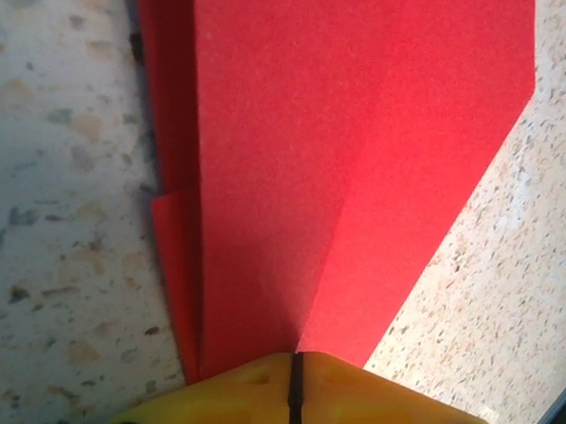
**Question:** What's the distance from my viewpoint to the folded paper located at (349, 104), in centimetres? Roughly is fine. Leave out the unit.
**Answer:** 8

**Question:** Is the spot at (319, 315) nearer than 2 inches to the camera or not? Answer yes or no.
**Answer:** No.

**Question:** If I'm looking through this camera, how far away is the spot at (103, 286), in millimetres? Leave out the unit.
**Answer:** 62

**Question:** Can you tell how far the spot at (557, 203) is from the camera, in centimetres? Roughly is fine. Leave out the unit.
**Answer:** 17

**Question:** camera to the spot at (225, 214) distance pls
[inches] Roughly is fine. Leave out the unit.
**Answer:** 3

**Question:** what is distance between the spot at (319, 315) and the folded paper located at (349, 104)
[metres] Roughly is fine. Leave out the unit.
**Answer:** 0.04

